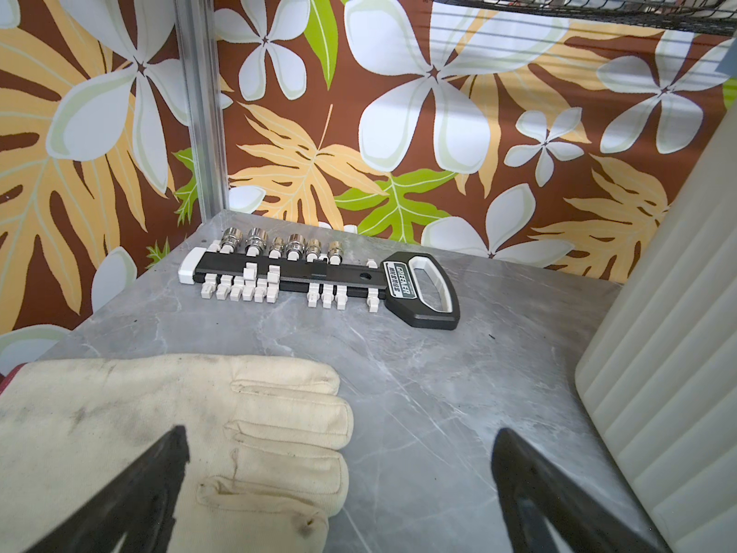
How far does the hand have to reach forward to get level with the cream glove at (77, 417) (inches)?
3.3 in.

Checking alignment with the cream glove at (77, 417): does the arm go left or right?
Left.

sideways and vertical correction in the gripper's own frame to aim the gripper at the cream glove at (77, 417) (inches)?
Left 6.8 in, down 3.4 in.

